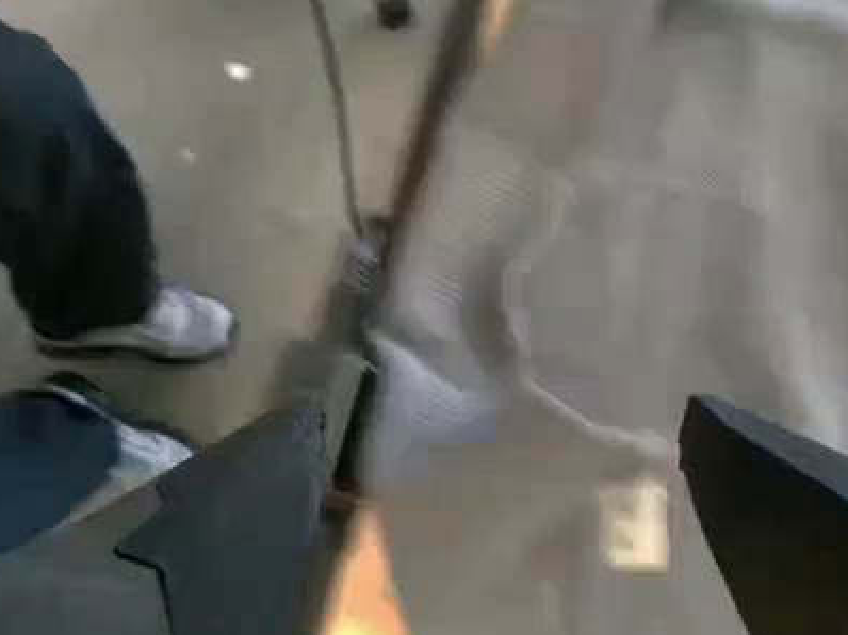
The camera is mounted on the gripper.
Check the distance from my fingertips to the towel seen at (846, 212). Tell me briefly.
About 20.9 cm straight-line.
